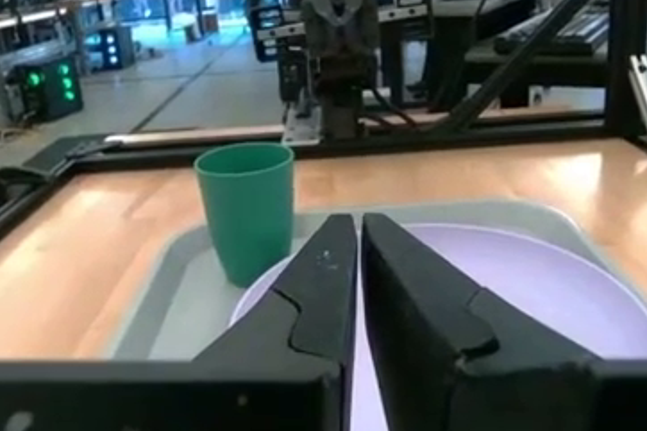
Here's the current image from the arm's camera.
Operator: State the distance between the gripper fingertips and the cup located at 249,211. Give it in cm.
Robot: 34.5 cm, roughly.
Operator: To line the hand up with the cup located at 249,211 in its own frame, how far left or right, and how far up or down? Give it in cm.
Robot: It's 6.0 cm to the left and 14.7 cm down in the gripper's frame.
